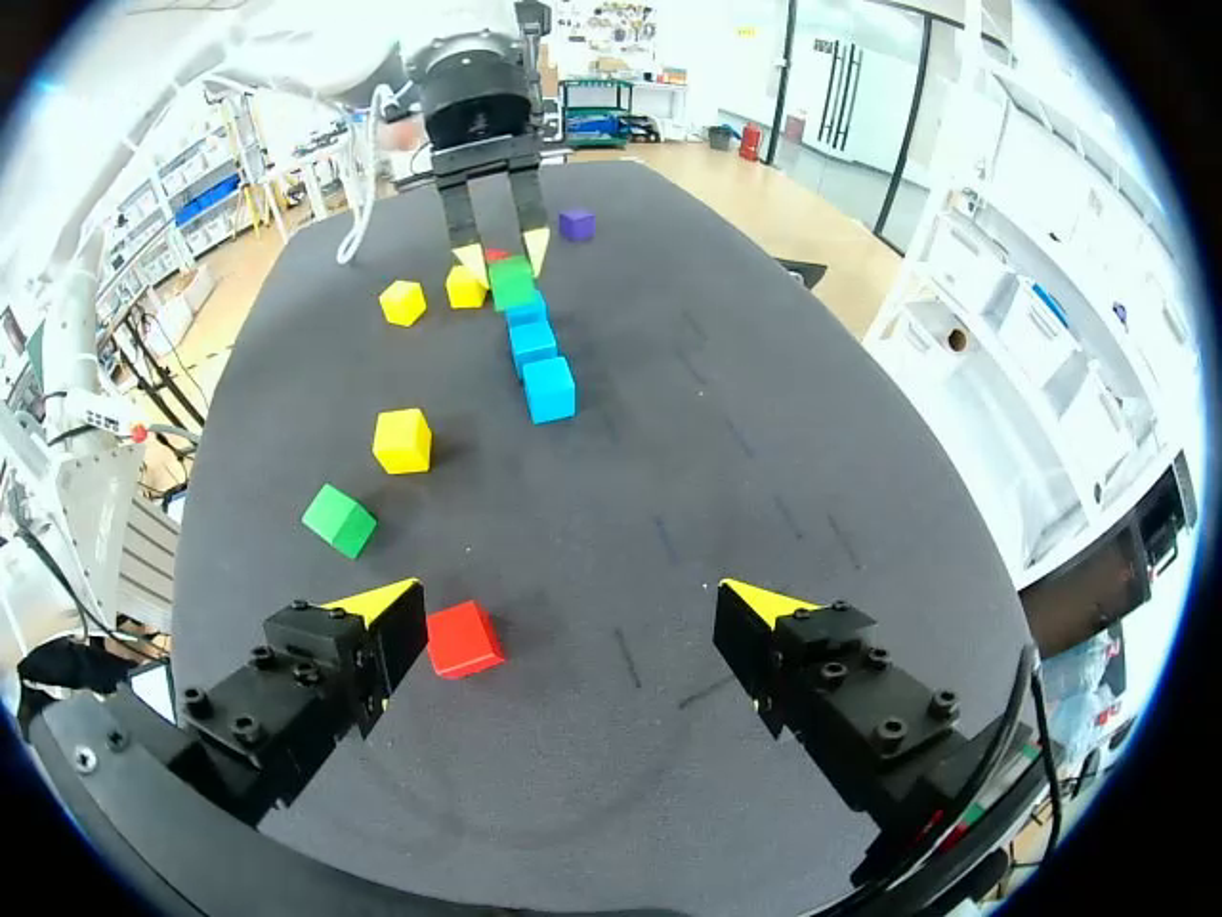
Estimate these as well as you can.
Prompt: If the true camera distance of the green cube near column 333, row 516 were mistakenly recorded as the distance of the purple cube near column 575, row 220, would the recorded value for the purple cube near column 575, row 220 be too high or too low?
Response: Too low.

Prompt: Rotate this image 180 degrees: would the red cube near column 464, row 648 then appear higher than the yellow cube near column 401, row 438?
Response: Yes.

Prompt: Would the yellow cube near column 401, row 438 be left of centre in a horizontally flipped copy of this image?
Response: No.

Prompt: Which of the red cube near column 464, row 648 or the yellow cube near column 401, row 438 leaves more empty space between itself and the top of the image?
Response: The red cube.

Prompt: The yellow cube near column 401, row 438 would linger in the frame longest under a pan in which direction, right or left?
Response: Left.

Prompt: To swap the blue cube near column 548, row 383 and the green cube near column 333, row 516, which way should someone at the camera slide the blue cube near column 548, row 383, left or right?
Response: Left.

